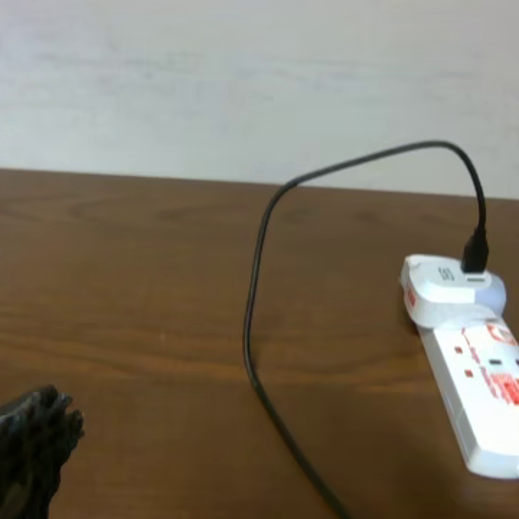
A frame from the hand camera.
lateral correction for the white power strip (cm; positive means right) = +12.5
the white power strip ahead of fingertips along the gripper's pointing direction (cm) = 17.0
